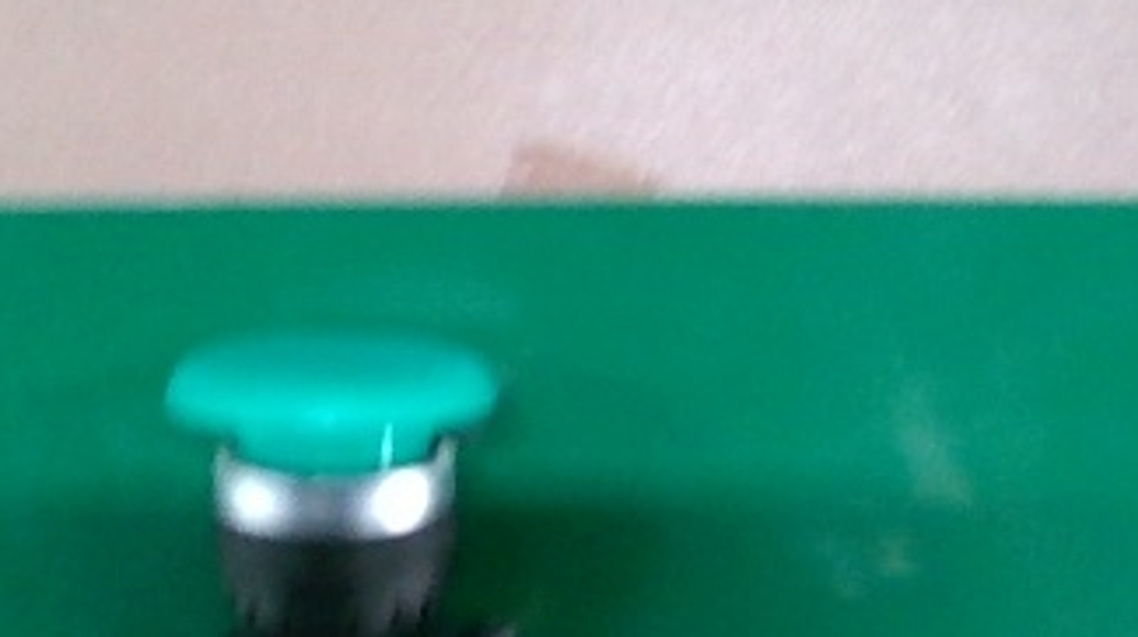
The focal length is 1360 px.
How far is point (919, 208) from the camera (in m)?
0.176
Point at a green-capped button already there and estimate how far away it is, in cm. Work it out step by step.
Location: (323, 400)
Edges: (166, 404), (495, 404)
Span in pixels = 495 − 166 = 329 px
Real span ≈ 4.1 cm
Distance = focal length × real span ÷ span in pixels = 1360 × 4.1 ÷ 329 = 16.9 cm
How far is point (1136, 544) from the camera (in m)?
0.177
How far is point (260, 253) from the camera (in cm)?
18.0
